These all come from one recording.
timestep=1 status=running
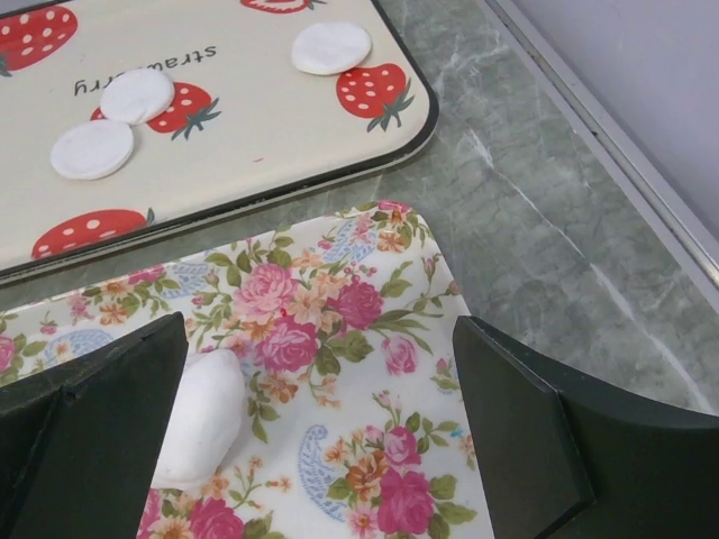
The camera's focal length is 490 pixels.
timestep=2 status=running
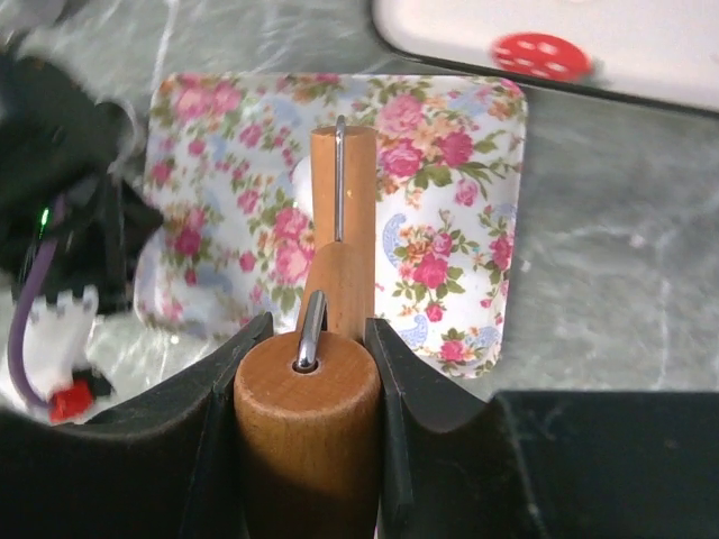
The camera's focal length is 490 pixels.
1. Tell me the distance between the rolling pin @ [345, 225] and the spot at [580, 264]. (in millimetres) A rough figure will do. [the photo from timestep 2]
238 millimetres
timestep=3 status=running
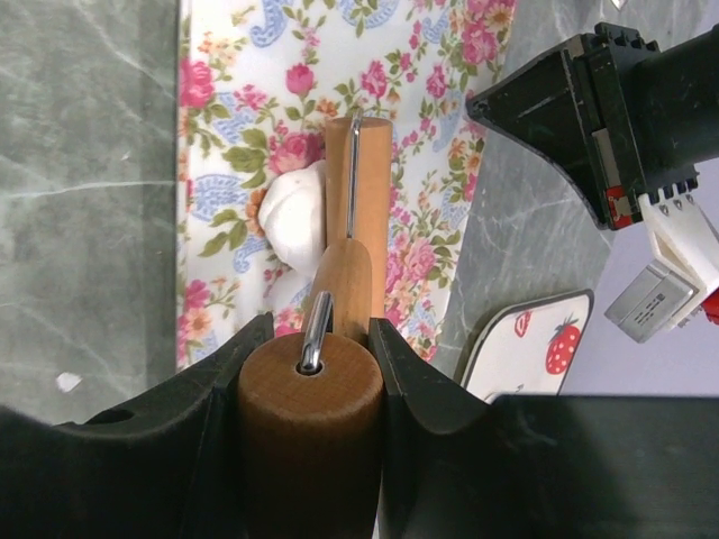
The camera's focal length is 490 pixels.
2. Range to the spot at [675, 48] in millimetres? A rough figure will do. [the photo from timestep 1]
270 millimetres
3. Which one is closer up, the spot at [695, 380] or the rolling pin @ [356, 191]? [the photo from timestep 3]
The rolling pin @ [356, 191]
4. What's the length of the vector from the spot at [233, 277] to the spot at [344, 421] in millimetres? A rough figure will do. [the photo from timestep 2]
327 millimetres
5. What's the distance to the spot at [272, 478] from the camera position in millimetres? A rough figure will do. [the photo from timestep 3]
95 millimetres
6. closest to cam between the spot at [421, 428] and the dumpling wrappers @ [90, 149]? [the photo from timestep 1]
The spot at [421, 428]
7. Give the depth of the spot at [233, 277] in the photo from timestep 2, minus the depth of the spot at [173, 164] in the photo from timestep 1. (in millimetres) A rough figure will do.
100 millimetres
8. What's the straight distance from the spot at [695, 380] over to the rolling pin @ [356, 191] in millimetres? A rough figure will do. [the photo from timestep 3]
564 millimetres
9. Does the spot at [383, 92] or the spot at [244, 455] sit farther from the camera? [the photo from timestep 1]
The spot at [383, 92]
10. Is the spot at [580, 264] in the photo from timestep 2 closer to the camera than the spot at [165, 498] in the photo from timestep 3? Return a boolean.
False
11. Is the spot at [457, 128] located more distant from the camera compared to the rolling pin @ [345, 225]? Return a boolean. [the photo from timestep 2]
True
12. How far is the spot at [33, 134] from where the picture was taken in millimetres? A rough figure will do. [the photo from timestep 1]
325 millimetres
